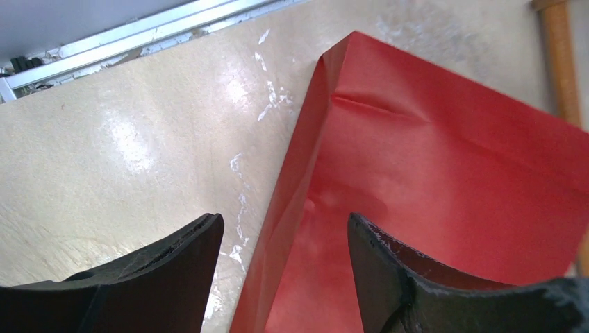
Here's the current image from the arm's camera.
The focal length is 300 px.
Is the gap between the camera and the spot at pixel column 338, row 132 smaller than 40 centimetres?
Yes
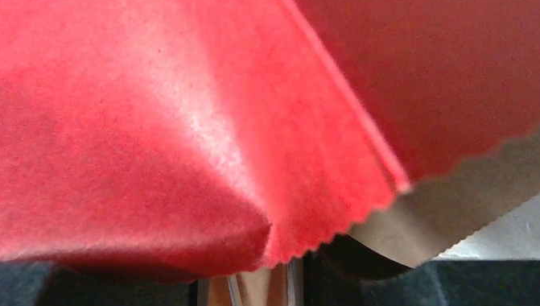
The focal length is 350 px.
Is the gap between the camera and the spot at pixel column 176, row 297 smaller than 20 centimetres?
Yes
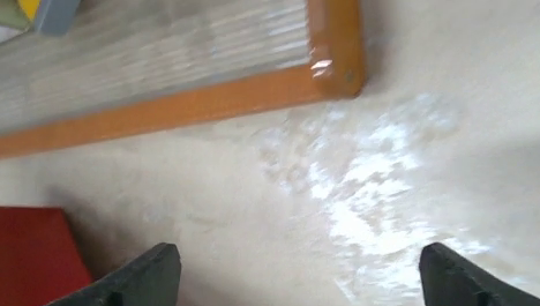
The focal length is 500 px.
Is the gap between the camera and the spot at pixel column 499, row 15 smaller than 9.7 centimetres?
No
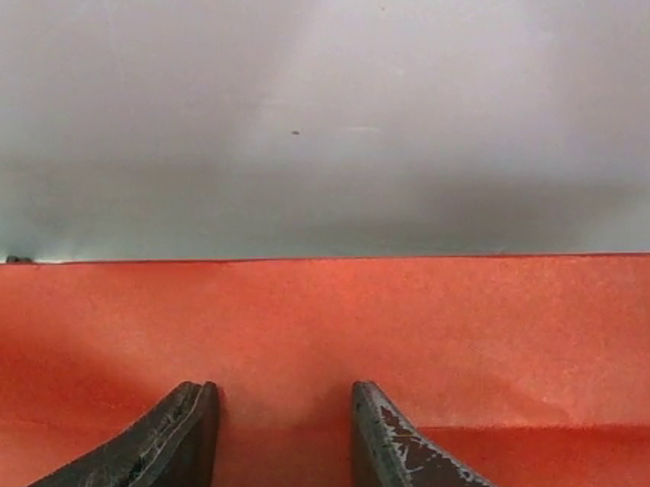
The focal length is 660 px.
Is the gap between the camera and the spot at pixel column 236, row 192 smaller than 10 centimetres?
No
